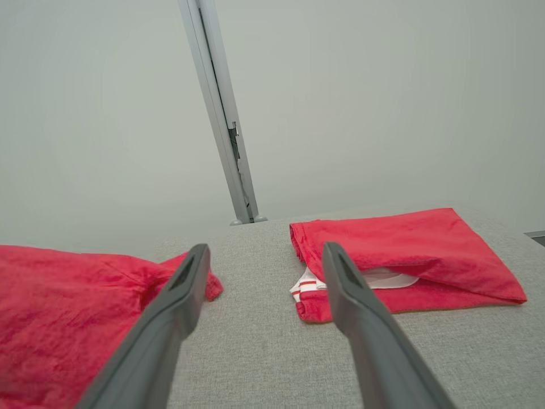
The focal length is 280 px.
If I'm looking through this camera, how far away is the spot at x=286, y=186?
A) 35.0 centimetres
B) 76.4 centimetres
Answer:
B)
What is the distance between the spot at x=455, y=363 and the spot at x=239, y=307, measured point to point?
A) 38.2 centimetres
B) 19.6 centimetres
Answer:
B)
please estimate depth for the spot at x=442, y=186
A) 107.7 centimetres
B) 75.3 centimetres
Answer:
B)
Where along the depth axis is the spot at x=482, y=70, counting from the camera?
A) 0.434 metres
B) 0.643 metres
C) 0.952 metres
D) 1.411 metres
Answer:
B)
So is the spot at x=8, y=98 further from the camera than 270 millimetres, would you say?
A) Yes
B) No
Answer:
A)
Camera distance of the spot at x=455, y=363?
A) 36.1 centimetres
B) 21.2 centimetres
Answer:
B)
